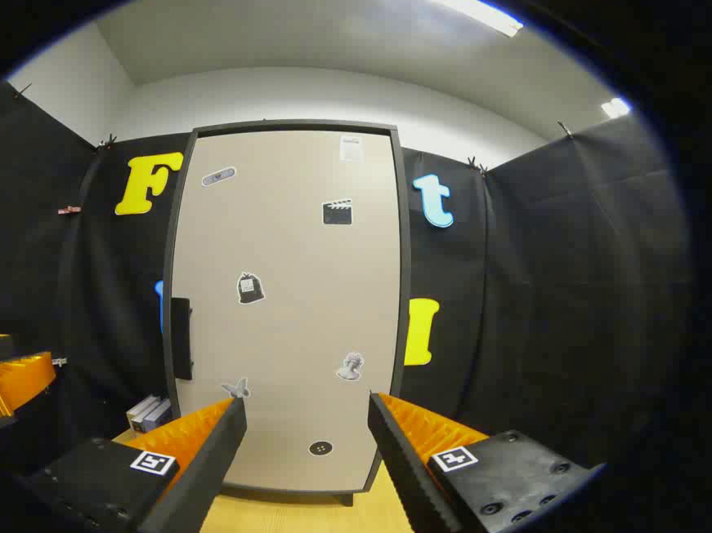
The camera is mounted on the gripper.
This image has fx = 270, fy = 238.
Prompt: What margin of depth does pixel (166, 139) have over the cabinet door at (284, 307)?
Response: 36.4 cm.

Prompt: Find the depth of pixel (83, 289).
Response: 54.6 cm.

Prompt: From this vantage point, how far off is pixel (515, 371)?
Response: 77.7 cm.

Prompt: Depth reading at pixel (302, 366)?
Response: 36.7 cm.

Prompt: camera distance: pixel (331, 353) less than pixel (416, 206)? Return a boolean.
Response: True

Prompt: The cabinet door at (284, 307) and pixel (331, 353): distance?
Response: 10.9 cm.

